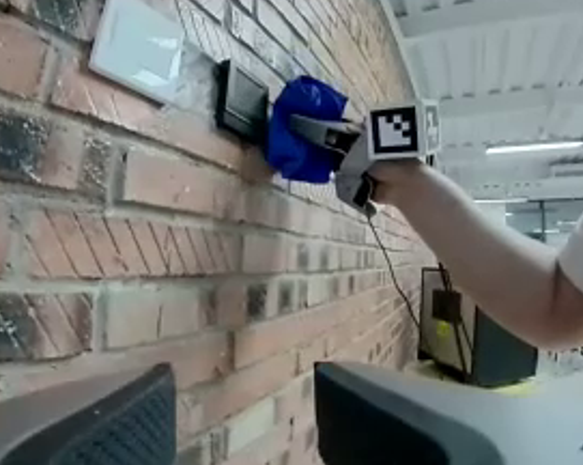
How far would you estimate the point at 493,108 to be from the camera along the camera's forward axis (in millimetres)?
3302

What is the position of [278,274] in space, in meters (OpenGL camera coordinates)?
(-0.018, -0.062, -0.482)

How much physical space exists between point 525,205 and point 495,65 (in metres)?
2.52

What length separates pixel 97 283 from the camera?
8.92 inches

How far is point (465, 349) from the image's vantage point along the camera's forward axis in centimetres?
126.0

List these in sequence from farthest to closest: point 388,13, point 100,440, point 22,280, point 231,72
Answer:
1. point 388,13
2. point 231,72
3. point 22,280
4. point 100,440

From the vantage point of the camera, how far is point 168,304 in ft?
0.97

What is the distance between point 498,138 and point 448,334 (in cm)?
373.8

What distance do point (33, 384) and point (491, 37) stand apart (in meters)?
3.37

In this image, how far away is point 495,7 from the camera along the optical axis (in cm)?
186.6

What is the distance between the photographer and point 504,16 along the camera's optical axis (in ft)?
6.09

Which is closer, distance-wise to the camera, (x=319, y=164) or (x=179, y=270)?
(x=179, y=270)

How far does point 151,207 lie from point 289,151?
0.24 meters

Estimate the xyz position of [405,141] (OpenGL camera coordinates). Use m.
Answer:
(0.138, 0.107, -0.376)

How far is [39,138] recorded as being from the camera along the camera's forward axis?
0.18 metres

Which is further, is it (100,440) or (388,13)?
(388,13)

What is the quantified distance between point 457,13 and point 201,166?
260.5 centimetres

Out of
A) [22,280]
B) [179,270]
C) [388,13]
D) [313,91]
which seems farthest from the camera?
[388,13]

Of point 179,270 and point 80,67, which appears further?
point 179,270

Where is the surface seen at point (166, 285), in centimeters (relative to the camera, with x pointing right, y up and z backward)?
(-11.7, -5.2, -29.2)

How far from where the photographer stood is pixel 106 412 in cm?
7.1

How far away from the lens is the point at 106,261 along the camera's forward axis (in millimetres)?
234

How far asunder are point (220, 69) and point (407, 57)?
7.635 feet
